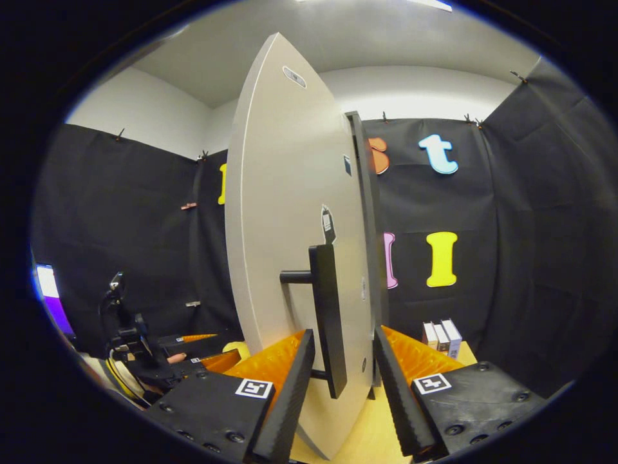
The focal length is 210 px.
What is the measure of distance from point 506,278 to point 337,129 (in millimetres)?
904

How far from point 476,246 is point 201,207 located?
152.1 cm

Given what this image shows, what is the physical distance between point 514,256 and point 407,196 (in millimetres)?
566

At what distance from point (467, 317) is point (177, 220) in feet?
5.565

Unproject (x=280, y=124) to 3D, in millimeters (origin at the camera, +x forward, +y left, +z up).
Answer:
(157, 27, 106)

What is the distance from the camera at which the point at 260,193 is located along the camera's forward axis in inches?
5.12

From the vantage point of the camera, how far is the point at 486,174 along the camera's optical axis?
0.656 m

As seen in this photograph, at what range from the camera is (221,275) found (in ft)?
3.618

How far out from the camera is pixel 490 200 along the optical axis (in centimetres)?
64.8

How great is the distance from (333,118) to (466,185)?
767 mm

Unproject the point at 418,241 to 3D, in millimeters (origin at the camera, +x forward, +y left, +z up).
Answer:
(781, -457, -46)

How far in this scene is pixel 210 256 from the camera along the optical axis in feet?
3.743

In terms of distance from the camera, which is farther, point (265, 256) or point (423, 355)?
point (265, 256)

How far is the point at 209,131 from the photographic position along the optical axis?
5.252 ft

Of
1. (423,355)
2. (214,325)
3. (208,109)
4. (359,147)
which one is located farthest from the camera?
(208,109)

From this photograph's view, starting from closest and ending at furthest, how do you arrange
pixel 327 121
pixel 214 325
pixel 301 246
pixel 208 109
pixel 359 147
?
pixel 301 246 → pixel 327 121 → pixel 359 147 → pixel 214 325 → pixel 208 109

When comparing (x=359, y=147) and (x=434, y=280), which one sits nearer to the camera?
(x=359, y=147)

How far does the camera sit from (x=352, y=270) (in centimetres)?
27.6

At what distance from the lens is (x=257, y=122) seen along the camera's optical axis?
129mm

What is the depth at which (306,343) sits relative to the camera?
0.114m

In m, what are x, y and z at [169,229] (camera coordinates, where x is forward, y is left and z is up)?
(1.063, 0.862, 0.022)

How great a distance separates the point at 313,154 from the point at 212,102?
2.403 meters

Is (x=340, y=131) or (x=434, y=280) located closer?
(x=340, y=131)
